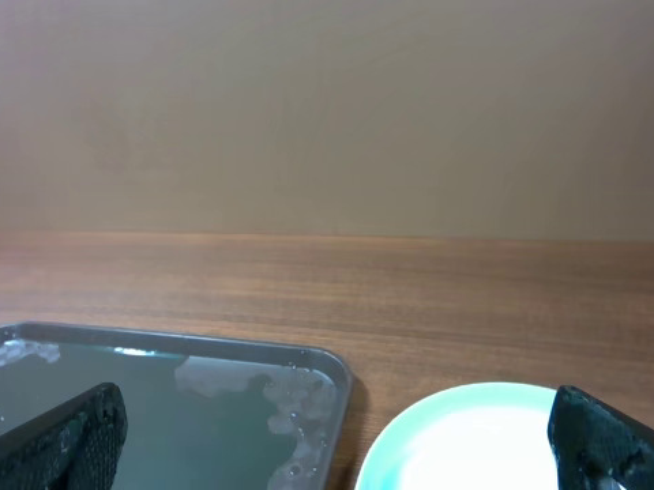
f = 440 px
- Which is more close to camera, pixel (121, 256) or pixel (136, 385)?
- Pixel (136, 385).
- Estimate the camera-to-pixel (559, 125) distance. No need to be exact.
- 513 mm.
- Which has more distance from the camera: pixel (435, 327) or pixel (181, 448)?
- Pixel (435, 327).
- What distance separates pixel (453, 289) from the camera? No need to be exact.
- 486 mm.
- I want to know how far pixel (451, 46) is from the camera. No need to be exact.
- 505 mm.
